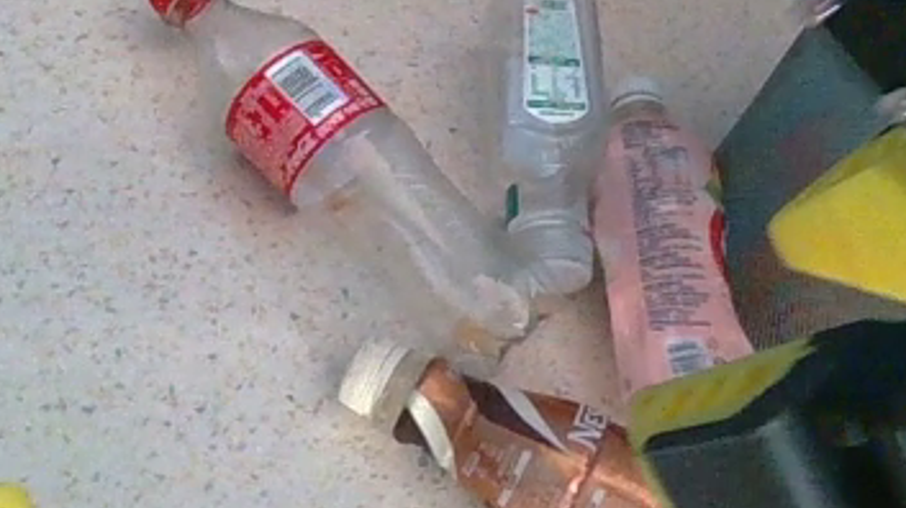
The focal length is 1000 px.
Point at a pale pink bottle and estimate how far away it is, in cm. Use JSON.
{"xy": [668, 252], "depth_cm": 45.6}
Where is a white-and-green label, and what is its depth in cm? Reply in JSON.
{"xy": [547, 91], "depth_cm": 48.9}
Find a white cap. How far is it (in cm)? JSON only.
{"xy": [378, 381], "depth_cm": 39.7}
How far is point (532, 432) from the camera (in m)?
0.382
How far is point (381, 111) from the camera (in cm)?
44.1
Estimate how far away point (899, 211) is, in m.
0.233
